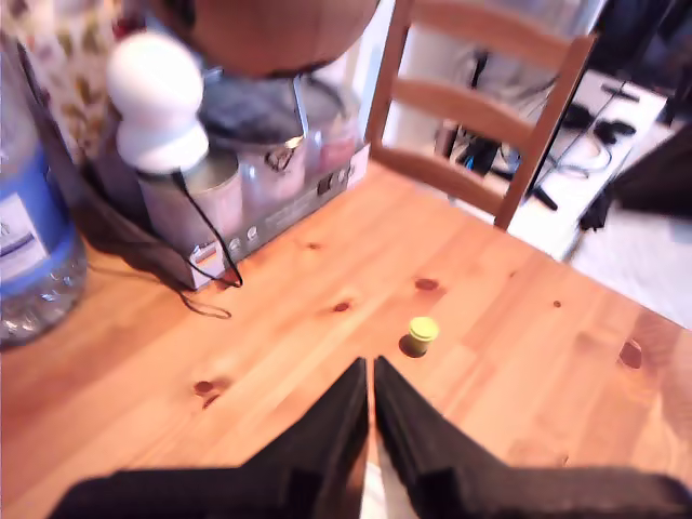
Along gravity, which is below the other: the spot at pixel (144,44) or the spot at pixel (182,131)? The spot at pixel (182,131)
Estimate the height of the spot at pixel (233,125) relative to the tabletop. 12.0 cm
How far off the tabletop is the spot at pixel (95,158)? 11.5 cm
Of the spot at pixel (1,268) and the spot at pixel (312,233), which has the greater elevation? The spot at pixel (1,268)
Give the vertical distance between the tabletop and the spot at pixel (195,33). 24.2 cm
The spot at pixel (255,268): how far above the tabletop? 0.0 cm
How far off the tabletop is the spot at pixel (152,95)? 20.8 cm
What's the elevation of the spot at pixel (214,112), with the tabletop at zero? 12.0 cm
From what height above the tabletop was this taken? 42.6 cm
